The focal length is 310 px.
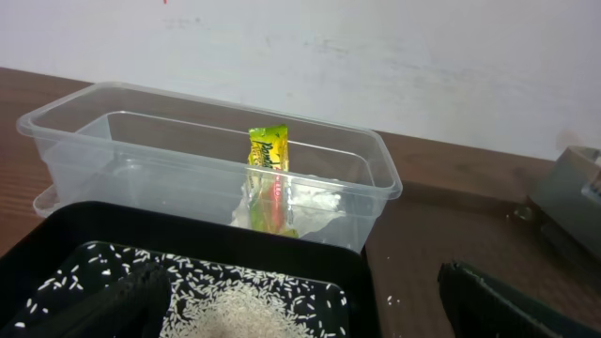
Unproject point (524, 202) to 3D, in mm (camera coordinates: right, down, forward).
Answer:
(367, 54, 500)

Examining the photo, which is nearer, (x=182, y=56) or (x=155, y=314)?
(x=155, y=314)

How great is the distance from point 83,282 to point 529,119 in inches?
30.57

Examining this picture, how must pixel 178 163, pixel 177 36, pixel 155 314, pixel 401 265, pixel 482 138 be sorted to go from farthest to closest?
pixel 482 138 > pixel 177 36 > pixel 401 265 > pixel 178 163 > pixel 155 314

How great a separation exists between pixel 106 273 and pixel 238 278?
0.354 feet

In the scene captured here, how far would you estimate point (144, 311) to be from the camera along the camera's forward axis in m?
0.081

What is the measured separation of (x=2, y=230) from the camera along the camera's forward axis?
26.7 centimetres

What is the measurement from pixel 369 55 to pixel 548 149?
0.467m

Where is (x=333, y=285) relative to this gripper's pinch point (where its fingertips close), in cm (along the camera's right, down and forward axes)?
(3.0, 7.5, 18.9)

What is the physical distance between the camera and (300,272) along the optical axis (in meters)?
0.284

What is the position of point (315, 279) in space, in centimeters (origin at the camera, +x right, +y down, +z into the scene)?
(1.2, 10.3, 28.6)

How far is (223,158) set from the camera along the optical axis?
38.0 centimetres

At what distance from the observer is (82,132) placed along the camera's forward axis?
30.1cm

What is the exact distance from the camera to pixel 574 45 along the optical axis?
55.4 cm

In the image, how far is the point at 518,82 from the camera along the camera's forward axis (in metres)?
0.585

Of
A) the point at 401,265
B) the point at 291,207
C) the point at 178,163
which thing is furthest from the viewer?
the point at 401,265

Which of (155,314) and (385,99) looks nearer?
(155,314)

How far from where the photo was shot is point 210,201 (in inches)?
10.46

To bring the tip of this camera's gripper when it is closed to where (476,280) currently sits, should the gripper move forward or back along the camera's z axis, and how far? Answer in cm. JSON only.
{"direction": "back", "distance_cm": 1.8}

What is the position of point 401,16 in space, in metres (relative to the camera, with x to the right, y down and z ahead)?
(0.169, -0.263, 0.520)

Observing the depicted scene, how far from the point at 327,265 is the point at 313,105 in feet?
1.248

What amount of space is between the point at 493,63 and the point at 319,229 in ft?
1.688

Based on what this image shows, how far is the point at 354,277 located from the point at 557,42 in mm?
600

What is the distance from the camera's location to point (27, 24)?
505 millimetres

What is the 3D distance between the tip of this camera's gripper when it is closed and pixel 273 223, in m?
0.182

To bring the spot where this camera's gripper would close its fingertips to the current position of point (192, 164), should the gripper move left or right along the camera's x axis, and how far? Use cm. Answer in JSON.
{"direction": "left", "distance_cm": 8.6}

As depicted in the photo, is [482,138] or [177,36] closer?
[177,36]
